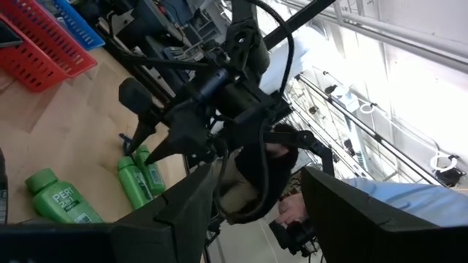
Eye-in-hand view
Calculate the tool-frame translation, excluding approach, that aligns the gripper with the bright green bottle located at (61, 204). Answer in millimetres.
left 185, then down 92
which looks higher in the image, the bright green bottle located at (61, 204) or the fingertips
the fingertips
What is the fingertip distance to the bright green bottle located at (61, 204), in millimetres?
229
